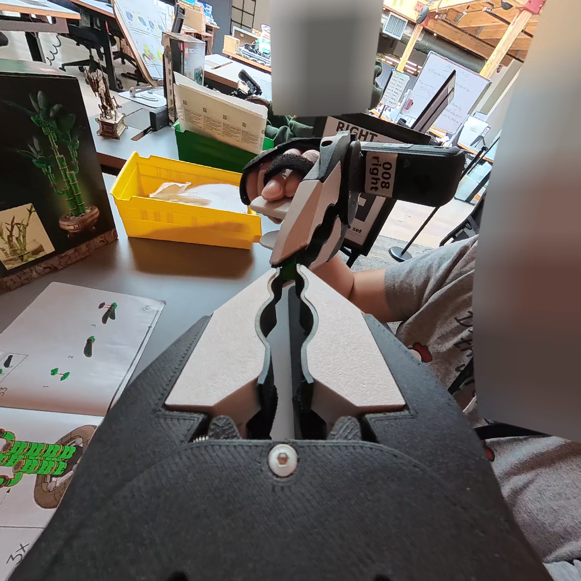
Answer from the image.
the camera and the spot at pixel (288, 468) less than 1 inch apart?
Nope.
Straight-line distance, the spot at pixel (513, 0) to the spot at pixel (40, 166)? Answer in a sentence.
The vector from the spot at pixel (513, 0) to the spot at pixel (40, 166) has a length of 289.6 inches.
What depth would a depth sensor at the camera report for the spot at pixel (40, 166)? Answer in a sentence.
In camera coordinates, the spot at pixel (40, 166) has a depth of 13.2 inches.
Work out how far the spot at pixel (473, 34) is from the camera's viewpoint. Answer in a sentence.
Relative to the camera, the spot at pixel (473, 34) sits at a depth of 194.9 inches.
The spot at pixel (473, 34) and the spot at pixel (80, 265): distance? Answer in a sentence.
The estimated distance from the spot at pixel (80, 265) to the spot at pixel (473, 34) is 314.6 inches.
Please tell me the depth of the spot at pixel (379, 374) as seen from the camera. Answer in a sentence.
Seen from the camera, the spot at pixel (379, 374) lies at a depth of 2.8 inches.
